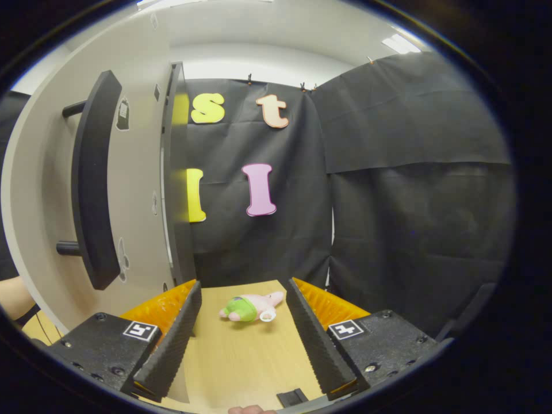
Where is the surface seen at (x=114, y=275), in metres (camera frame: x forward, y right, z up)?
(0.066, -0.088, -0.044)

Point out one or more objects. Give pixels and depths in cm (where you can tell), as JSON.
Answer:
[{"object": "cabinet door", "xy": [136, 172], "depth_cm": 19.9}, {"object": "wooden bench", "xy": [240, 356]}, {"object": "small plush toy", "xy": [250, 307], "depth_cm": 51.3}]

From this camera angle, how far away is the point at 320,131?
1.081m

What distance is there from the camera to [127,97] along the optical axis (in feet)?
0.413

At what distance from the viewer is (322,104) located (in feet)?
3.361

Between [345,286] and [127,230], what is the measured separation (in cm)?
113.2

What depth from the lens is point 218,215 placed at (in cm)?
91.6

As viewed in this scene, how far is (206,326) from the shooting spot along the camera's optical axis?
19.33 inches

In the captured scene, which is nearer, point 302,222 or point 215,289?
point 215,289

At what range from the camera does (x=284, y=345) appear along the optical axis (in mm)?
407

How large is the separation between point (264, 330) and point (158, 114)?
2.471ft

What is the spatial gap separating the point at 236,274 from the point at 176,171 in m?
0.773

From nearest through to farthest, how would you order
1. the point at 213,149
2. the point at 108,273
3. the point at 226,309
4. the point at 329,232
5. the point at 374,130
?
the point at 108,273
the point at 226,309
the point at 374,130
the point at 213,149
the point at 329,232

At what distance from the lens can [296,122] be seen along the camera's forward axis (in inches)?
41.07

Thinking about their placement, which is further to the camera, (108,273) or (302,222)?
(302,222)

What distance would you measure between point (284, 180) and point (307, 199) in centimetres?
18.1

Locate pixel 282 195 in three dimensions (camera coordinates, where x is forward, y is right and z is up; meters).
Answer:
(1.035, 0.035, 0.075)

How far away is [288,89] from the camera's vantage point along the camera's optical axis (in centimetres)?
106.8
